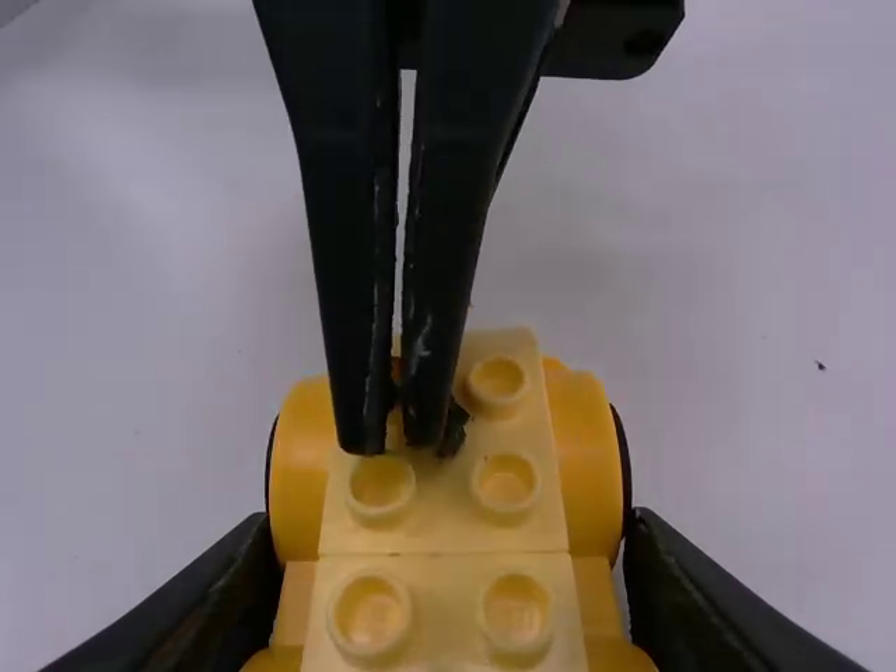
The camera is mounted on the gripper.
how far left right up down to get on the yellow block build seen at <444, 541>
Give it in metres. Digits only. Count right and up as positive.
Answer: (-0.001, 0.021)
